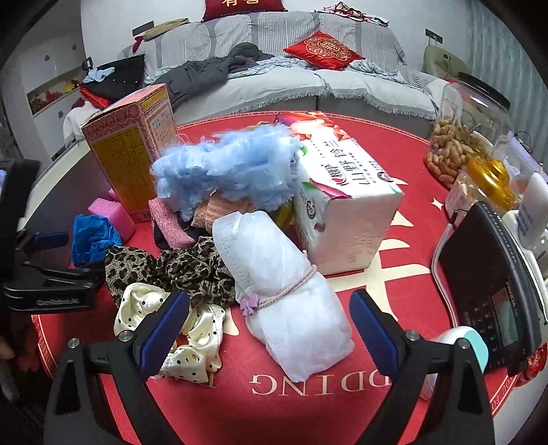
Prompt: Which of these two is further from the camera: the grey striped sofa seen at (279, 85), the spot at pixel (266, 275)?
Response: The grey striped sofa seen at (279, 85).

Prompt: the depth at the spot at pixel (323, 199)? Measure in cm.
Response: 11.7 centimeters.

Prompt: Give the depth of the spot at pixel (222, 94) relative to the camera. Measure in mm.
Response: 886 millimeters.

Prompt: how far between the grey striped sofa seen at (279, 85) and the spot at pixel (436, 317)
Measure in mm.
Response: 1090 millimeters.

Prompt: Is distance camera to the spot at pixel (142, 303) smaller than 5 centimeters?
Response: No.

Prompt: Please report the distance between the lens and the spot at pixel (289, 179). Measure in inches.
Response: 5.6 inches.

